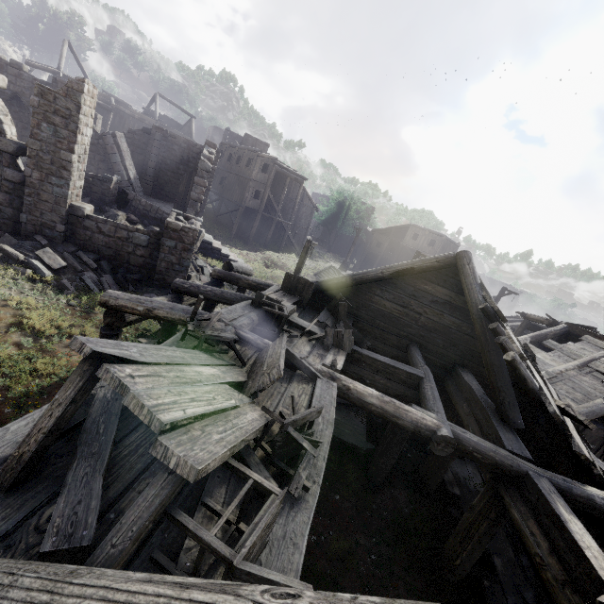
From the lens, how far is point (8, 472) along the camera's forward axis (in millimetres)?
2303

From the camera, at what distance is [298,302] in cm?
953

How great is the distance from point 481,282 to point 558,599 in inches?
273

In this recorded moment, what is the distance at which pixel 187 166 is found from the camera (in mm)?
28812

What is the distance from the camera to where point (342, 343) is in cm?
719

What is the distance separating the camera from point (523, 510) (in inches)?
198

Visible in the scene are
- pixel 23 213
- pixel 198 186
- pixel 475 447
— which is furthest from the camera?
pixel 198 186

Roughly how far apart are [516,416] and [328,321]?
4.86 m

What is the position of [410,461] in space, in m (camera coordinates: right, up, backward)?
(3.53, -5.19, -9.86)

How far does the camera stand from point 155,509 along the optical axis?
72.3 inches

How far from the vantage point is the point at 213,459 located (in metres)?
2.07

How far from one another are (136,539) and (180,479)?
14.1 inches

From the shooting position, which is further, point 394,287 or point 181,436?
point 394,287

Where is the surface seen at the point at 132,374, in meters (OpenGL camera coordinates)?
(-1.35, -0.57, -2.40)

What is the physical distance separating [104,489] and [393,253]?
5306 centimetres

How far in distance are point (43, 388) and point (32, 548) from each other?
627 cm

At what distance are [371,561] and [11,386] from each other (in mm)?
8523

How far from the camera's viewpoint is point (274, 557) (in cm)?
247

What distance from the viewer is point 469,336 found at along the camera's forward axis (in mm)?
9383

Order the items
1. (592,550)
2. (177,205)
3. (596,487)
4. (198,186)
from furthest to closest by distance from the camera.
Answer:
(177,205) > (198,186) > (596,487) > (592,550)

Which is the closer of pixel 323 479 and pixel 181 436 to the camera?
pixel 181 436

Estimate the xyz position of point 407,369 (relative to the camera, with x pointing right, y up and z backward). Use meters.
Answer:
(2.61, -1.67, -7.48)

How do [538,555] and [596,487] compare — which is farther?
[596,487]
